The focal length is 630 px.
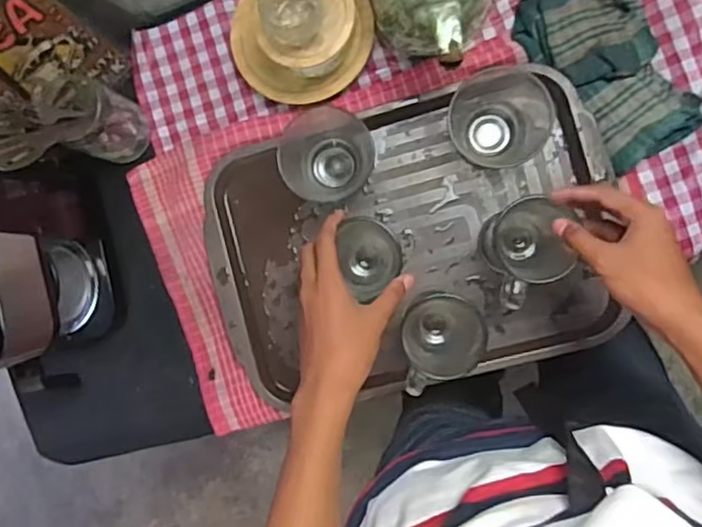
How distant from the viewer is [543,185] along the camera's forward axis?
0.70m

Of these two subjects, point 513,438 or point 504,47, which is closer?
point 513,438

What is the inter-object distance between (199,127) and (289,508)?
0.46m

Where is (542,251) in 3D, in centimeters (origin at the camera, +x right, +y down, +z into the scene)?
(18.6, -1.2, 63.8)

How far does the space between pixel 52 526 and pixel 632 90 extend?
155.2cm

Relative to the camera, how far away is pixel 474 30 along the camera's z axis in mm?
694

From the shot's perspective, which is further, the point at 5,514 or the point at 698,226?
the point at 5,514

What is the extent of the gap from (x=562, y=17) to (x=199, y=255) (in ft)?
1.54

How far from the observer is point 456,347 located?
647mm

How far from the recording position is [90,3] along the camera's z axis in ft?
2.13

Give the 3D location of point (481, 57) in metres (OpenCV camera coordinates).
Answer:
(0.140, -0.224, 0.694)

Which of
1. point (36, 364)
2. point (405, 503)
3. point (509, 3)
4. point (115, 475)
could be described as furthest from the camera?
point (115, 475)

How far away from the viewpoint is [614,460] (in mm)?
479

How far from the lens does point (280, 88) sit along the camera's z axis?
2.250ft

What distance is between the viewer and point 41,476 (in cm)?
150.8

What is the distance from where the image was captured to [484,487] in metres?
0.48

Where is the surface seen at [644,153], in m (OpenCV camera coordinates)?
(0.295, -0.112, 0.665)

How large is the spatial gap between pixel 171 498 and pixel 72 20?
3.877 ft

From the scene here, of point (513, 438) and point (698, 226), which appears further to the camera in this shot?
point (698, 226)

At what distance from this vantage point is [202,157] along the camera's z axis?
2.381 ft

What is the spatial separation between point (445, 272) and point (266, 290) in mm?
202

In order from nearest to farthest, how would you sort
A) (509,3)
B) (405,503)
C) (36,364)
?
(405,503) → (36,364) → (509,3)

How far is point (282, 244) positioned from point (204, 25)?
27.5 cm
